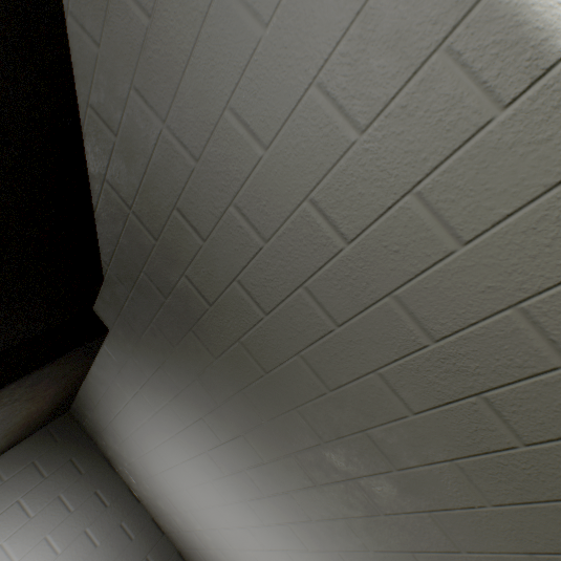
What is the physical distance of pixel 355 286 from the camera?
928mm

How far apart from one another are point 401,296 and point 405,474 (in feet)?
2.09

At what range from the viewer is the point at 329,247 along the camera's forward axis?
926mm

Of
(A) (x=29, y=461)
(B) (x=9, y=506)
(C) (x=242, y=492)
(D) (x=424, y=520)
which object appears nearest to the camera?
(D) (x=424, y=520)

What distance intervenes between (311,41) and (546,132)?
498 millimetres

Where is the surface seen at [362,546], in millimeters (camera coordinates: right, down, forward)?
(335, 1100, 1354)

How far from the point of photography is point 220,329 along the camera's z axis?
130cm

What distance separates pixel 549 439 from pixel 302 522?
1.17m

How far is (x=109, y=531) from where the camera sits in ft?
8.28

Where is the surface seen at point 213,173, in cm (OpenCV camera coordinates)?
(-21, -33, 104)

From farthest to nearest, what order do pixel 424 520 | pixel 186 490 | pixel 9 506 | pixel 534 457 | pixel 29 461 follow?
pixel 29 461
pixel 9 506
pixel 186 490
pixel 424 520
pixel 534 457

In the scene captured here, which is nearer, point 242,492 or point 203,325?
point 203,325

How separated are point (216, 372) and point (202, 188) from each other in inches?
30.7

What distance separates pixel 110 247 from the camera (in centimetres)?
149

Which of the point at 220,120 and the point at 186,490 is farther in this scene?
the point at 186,490

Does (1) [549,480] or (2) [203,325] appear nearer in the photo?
(1) [549,480]

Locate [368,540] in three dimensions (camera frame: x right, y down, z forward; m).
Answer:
(0.35, 1.04, 1.32)

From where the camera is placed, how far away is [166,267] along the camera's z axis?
1.34 m

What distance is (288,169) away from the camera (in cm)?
90

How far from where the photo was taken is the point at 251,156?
947 mm

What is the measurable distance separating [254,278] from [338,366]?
0.39 metres

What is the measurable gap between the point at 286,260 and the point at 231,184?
0.28 metres

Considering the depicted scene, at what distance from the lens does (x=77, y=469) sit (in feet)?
8.59
